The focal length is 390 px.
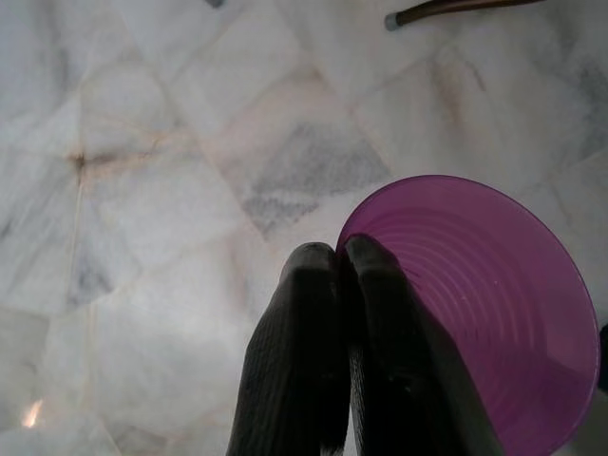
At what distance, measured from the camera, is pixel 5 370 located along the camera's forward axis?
82.6cm

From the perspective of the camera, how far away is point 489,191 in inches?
4.87

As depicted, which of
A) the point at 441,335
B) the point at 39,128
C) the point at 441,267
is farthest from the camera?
the point at 39,128

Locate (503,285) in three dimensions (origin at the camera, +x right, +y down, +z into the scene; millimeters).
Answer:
(64, 19, 127)

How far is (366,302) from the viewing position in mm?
66

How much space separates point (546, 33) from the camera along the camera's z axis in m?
0.780

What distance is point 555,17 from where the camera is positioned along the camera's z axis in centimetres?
78.3

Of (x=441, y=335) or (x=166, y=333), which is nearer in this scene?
(x=441, y=335)

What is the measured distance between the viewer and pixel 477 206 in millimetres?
127

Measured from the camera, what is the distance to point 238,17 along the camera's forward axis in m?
0.774

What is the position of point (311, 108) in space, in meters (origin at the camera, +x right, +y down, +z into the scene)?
(0.006, -0.223, 0.730)

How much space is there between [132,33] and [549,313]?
922mm

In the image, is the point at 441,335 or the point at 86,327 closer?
the point at 441,335

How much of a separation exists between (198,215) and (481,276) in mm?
684

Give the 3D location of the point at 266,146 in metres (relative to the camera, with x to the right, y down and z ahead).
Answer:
(-0.079, -0.153, 0.739)

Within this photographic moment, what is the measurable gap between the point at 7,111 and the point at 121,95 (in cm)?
27.5

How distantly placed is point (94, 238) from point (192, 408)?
1.304 ft

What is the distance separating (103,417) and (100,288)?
26.4cm

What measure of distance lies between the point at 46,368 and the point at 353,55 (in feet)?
2.948

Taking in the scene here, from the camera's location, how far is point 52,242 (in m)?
0.813

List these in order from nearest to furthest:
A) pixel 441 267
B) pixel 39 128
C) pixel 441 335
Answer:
pixel 441 335 → pixel 441 267 → pixel 39 128

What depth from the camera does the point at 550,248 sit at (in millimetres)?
120

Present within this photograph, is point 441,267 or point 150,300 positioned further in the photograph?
point 150,300
